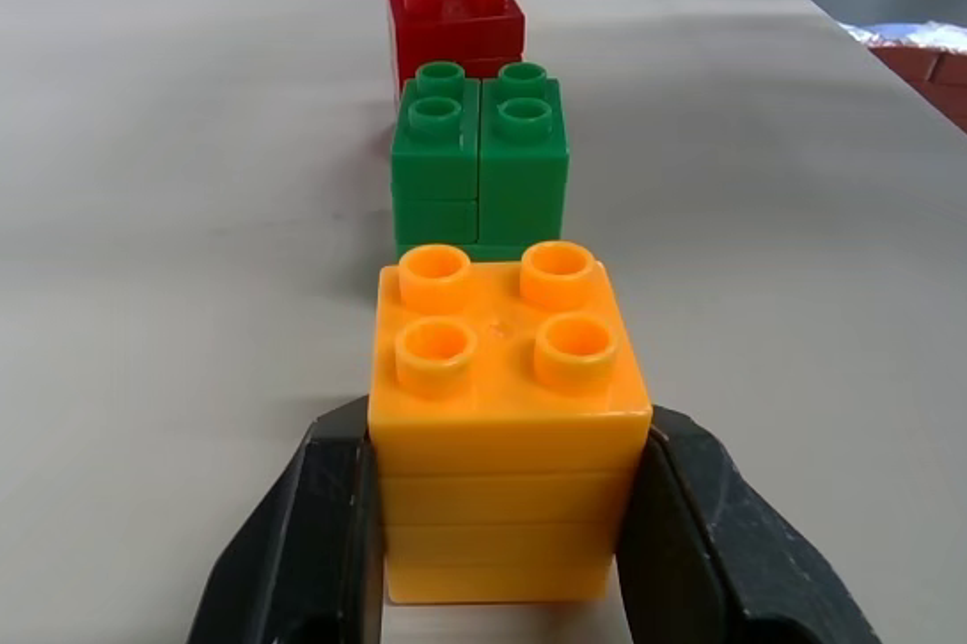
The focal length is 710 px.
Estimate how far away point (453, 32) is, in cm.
15.9
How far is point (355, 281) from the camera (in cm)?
14.6
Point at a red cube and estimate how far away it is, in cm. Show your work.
Pixel: (455, 18)
Endpoints: (393, 29), (521, 14)
Size in the image = √((521 - 393)² + (29 - 14)²) = 129 px
Real size ≈ 3.0 cm
Distance = focal length × real size / size in the image = 710 × 3.0 / 129 = 16.5 cm
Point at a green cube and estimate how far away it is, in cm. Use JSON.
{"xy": [478, 162], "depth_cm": 11.0}
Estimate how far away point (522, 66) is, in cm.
13.2
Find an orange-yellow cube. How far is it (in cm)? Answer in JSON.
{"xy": [504, 400], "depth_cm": 7.9}
